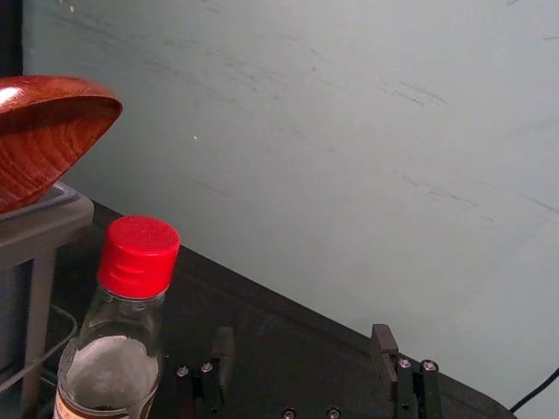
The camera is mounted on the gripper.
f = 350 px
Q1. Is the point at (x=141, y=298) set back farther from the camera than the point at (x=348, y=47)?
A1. no

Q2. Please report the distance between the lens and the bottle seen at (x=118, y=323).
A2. 6.0 in or so.

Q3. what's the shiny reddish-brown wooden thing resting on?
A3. It's resting on a grey stand or rack at the left edge.

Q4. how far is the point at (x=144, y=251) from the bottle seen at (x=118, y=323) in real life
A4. It's about 1.8 in.

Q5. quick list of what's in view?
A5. clear bottle, wooden object, grey stand, black gripper fingers, black surface, grey wall, cable

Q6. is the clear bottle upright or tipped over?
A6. upright

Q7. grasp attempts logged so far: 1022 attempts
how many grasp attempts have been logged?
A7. 1022 grasp attempts have been logged so far.

